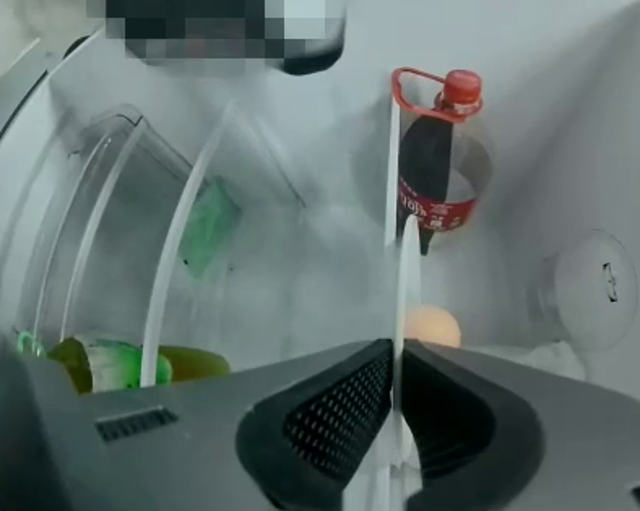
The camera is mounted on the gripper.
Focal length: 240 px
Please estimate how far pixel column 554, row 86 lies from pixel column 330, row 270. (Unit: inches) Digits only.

17

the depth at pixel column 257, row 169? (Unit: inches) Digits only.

16

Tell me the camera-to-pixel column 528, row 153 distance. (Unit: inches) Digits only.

9

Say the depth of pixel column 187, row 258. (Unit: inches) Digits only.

17

